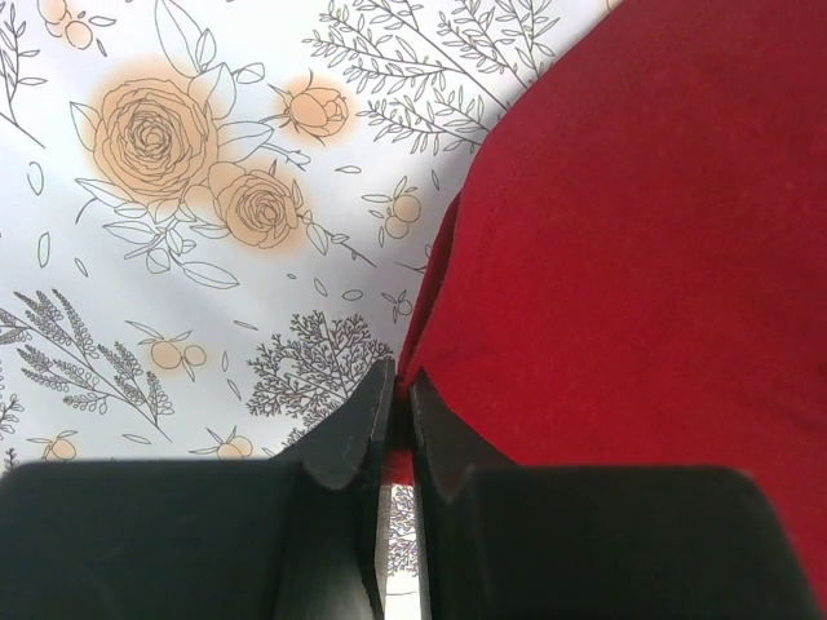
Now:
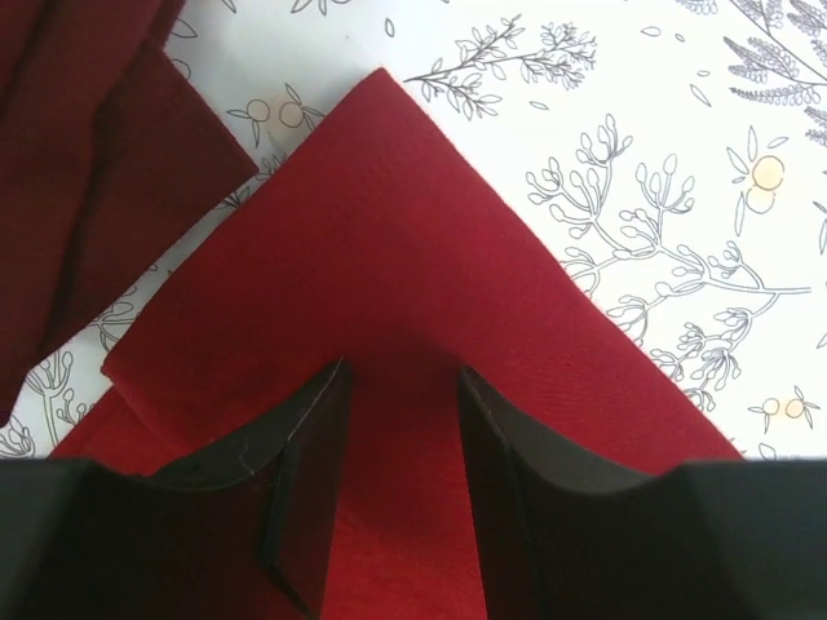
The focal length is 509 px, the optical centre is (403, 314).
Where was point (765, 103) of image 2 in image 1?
out of view
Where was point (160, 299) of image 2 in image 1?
out of view
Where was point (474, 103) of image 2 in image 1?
out of view
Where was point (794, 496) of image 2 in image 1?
on the gripper
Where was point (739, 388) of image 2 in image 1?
out of view
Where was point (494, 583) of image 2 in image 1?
on the gripper
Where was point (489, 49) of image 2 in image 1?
out of view
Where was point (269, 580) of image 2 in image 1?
on the gripper
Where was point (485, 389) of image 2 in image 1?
on the gripper
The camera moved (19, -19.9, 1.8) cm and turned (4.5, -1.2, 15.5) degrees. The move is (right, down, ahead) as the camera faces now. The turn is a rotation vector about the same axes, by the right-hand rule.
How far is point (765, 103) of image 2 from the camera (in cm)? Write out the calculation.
Same point in image 1: out of view, so can't triangulate
Depth by eye ~ 15.1 cm
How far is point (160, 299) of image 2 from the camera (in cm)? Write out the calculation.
Same point in image 1: out of view, so can't triangulate
Depth by eye ~ 14.1 cm
